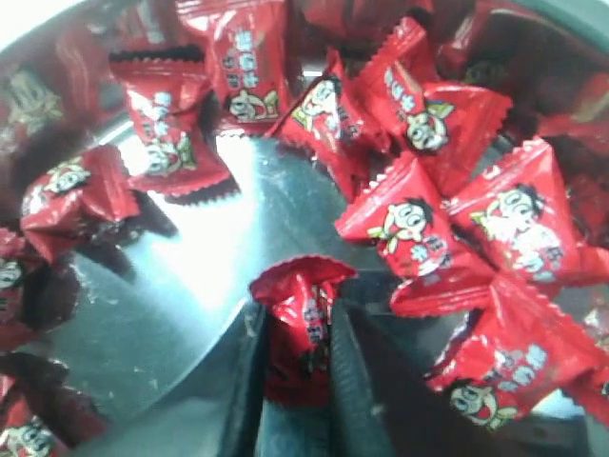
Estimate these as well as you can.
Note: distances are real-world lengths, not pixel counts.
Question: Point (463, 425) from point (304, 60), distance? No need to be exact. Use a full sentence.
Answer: The actual distance between point (463, 425) and point (304, 60) is close to 10 centimetres.

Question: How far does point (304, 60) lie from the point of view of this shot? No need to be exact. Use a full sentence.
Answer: Point (304, 60) has a depth from the camera of 13 centimetres.

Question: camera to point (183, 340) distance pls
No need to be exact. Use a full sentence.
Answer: From the viewpoint of this photo, point (183, 340) is 13 centimetres away.

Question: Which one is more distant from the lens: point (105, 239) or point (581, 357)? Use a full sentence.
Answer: From the camera's viewpoint, the farther of point (105, 239) and point (581, 357) is point (105, 239).

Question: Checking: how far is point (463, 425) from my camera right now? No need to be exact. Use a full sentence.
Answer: In this image, the depth of point (463, 425) is roughly 7 centimetres.

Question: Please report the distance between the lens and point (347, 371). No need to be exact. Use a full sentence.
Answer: Looking through the camera, point (347, 371) is about 10 centimetres away.

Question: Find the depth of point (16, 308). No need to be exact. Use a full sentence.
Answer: Relative to the camera, point (16, 308) sits at a depth of 13 centimetres.

